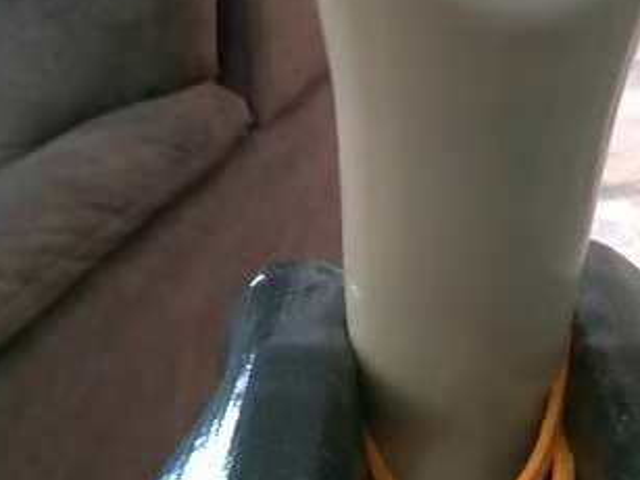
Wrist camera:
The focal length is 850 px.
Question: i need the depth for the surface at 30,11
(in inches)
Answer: 37.9 inches

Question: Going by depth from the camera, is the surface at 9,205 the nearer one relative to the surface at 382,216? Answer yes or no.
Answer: no

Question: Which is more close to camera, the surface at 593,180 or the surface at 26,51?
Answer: the surface at 593,180

